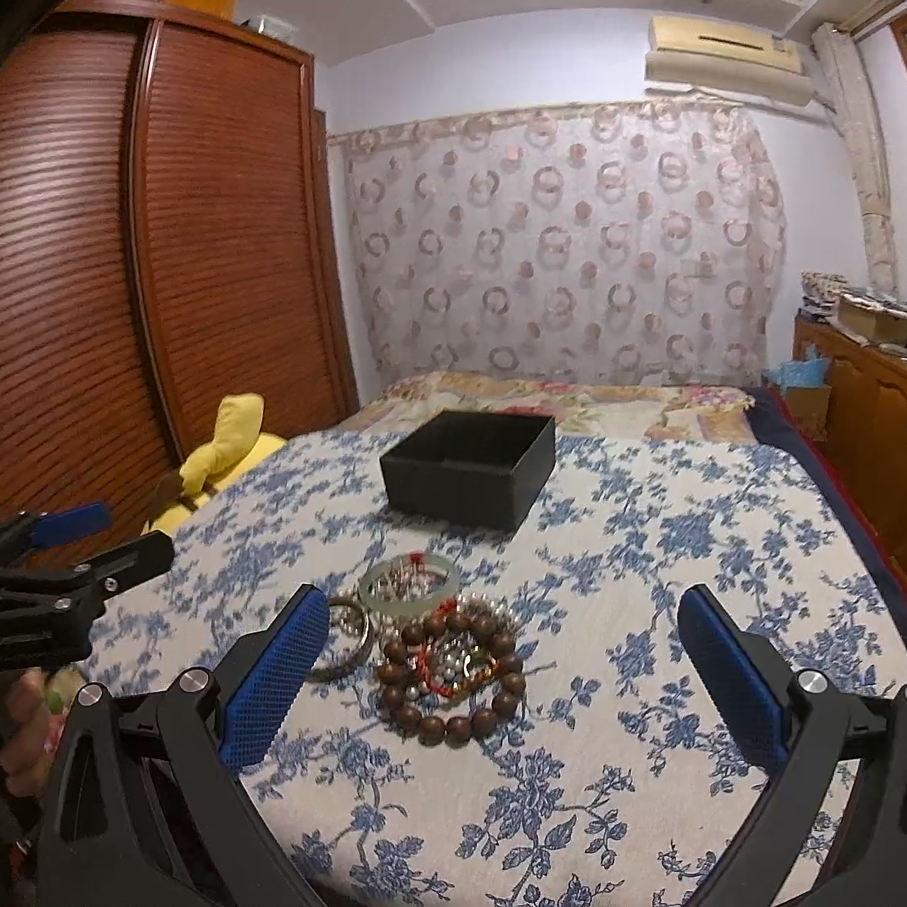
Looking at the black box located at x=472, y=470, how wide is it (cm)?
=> 15.5 cm
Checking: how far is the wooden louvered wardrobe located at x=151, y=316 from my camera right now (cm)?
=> 66.0 cm
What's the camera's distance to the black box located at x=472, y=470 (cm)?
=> 33.9 cm
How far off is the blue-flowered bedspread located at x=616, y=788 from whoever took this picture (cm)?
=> 15.9 cm
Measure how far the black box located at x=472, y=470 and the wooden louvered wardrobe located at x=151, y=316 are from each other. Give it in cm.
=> 88.3 cm
